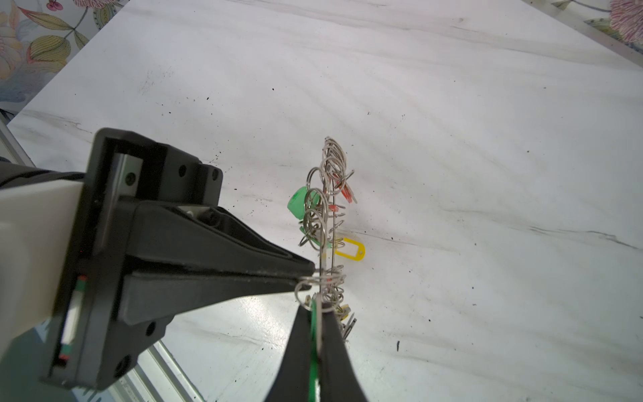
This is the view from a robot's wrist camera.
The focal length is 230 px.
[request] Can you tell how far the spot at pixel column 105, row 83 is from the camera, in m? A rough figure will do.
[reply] 0.40
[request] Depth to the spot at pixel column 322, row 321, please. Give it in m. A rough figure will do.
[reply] 0.08
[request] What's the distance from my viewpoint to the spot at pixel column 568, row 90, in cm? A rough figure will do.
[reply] 31
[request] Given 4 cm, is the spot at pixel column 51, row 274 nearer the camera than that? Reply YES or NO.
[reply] NO
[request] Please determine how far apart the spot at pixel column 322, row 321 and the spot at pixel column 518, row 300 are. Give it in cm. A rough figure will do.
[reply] 32
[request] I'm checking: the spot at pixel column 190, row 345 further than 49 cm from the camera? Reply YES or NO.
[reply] NO
